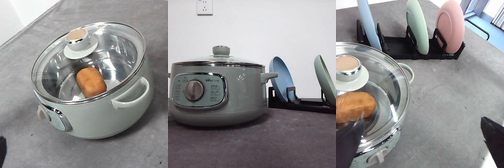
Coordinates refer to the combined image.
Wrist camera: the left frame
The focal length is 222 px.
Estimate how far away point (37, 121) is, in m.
0.56
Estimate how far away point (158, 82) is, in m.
0.53
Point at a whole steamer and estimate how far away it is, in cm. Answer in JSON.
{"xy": [96, 118], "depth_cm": 39.8}
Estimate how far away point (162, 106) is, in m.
0.48
